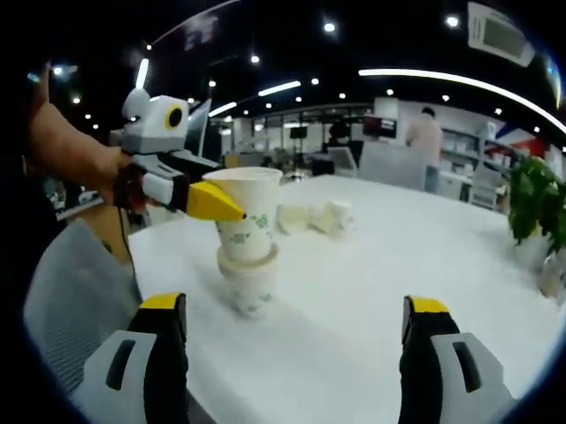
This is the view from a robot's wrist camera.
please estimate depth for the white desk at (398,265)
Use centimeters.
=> I'd estimate 31.5 cm.
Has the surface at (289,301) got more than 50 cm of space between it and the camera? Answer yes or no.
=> No
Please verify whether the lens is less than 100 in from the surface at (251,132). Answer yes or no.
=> No
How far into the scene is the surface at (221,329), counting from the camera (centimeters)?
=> The depth is 19.7 cm.
